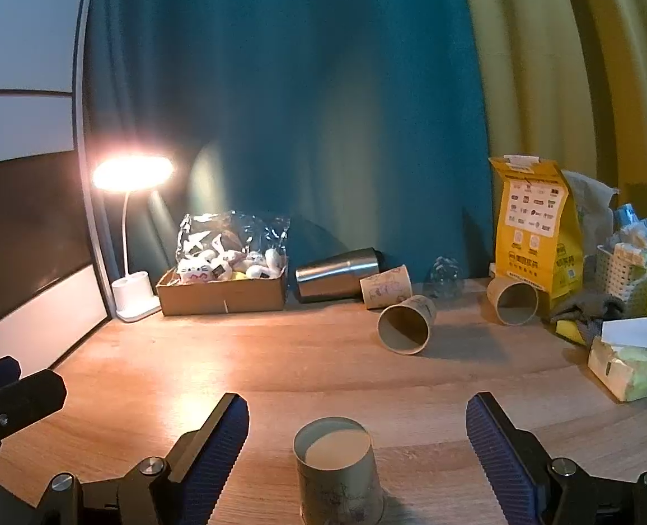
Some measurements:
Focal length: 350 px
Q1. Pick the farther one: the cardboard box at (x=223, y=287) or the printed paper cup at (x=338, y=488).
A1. The cardboard box.

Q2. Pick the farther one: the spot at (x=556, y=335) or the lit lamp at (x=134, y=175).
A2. The lit lamp at (x=134, y=175).

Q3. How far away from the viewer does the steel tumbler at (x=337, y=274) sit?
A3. 0.626 metres.

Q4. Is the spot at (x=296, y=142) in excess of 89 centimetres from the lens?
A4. No.

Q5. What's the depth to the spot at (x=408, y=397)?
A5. 0.361 metres.

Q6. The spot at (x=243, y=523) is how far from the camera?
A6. 0.219 metres.

